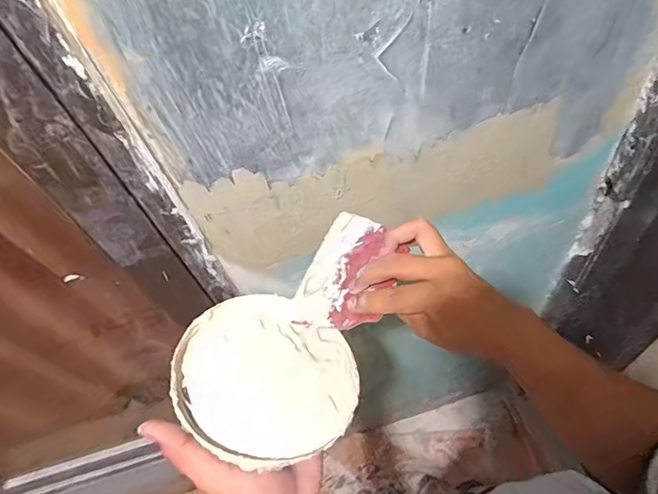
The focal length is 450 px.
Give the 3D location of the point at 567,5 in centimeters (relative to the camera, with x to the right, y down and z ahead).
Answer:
(22.9, -23.2, 40.3)

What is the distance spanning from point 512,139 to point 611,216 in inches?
10.43

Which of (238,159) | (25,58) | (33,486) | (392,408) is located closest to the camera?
(25,58)

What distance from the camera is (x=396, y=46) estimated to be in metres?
0.411

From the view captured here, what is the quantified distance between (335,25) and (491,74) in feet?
0.591

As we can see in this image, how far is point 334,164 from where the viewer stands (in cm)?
51.6

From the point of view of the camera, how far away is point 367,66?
0.421 meters

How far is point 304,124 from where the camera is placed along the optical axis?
463mm

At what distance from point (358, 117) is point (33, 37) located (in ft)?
0.913

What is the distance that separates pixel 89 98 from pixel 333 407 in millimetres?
333

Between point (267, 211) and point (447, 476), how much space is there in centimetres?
113.7

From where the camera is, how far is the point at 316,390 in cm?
39.4

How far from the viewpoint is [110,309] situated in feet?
3.657

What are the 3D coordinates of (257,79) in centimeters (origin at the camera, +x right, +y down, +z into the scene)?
(-6.5, -15.3, 41.1)

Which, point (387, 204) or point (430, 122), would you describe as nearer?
point (430, 122)

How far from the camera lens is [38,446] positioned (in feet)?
3.936

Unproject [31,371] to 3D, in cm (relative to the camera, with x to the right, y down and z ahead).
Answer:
(-71.5, 30.0, 117.4)

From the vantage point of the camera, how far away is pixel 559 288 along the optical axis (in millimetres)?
897

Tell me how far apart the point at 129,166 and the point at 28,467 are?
106.9cm

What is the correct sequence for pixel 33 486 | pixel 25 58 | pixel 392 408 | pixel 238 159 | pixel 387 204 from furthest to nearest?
1. pixel 392 408
2. pixel 33 486
3. pixel 387 204
4. pixel 238 159
5. pixel 25 58

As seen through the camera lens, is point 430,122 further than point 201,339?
Yes

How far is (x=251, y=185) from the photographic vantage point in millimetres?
514

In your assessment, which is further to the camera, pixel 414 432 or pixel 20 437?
pixel 414 432
